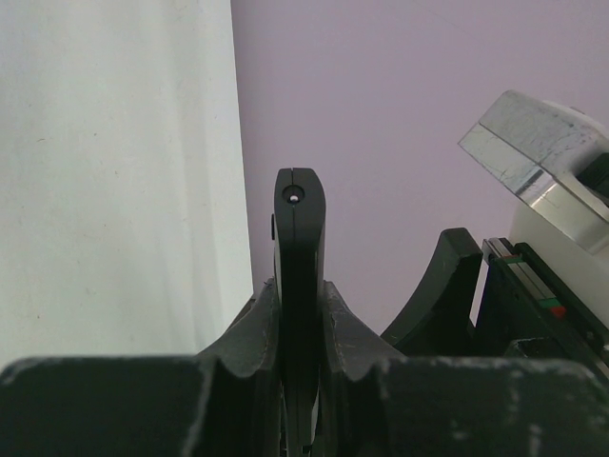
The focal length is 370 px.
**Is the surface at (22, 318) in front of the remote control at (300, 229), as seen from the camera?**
No.

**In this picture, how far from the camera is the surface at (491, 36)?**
~64.9 cm.

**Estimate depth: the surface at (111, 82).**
~27.8 cm.

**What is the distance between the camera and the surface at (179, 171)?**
~39.1 cm.

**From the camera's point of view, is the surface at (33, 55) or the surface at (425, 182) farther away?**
The surface at (425, 182).

